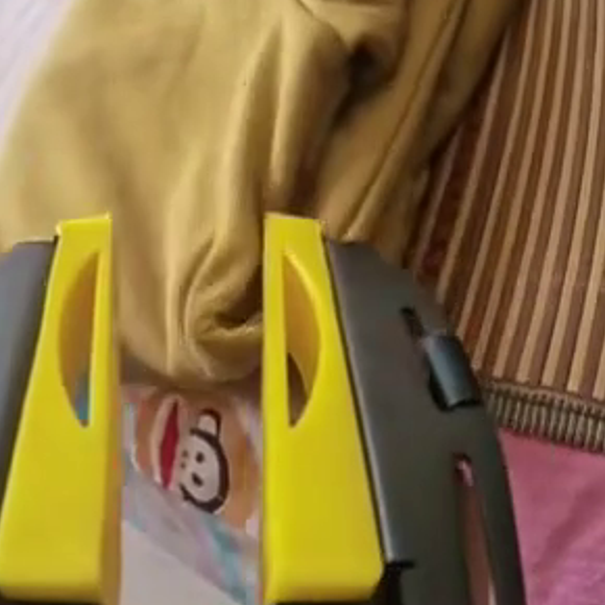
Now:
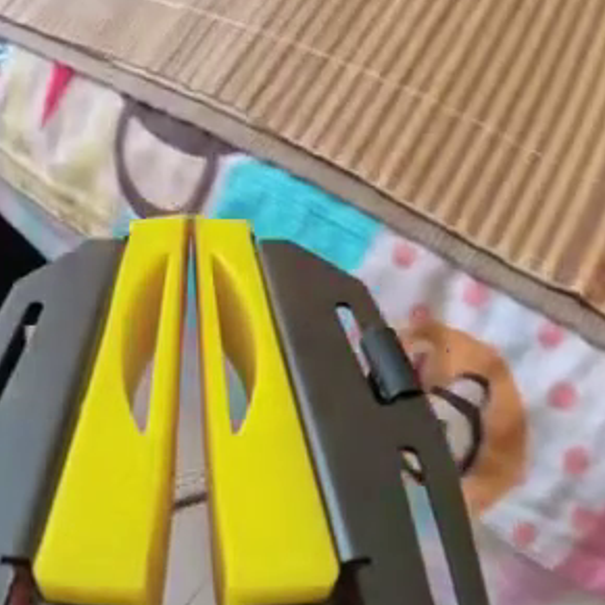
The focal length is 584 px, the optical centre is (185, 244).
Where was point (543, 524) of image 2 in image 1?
hidden
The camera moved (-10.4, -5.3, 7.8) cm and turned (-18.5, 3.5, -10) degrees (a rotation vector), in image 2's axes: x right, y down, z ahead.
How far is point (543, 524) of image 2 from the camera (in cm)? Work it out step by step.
Same point in image 1: hidden, so can't triangulate
Estimated depth ≈ 16.0 cm
